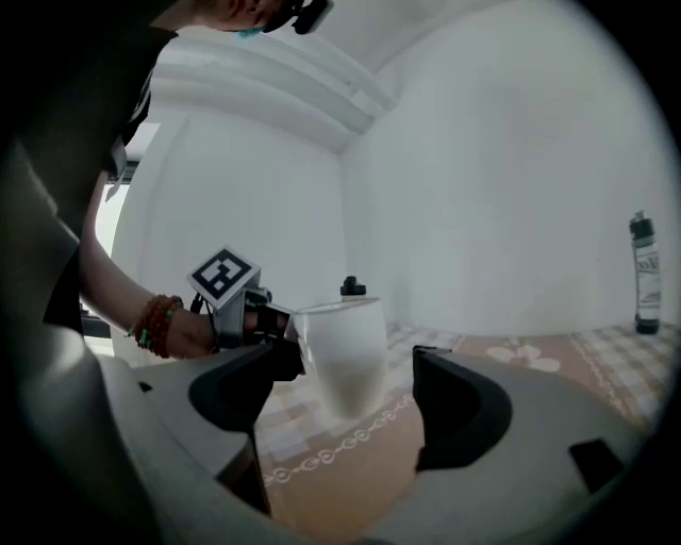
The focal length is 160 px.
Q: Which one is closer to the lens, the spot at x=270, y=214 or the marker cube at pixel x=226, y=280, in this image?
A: the marker cube at pixel x=226, y=280
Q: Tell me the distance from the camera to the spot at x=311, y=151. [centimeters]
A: about 84.0 cm
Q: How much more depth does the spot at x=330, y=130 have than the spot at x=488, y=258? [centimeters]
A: about 41.7 cm
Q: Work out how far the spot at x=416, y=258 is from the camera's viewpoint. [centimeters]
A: about 57.2 cm
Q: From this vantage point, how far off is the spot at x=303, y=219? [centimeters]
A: about 77.2 cm
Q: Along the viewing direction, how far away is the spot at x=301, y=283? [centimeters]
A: about 73.1 cm
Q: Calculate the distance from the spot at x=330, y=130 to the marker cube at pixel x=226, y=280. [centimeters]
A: about 106.9 cm
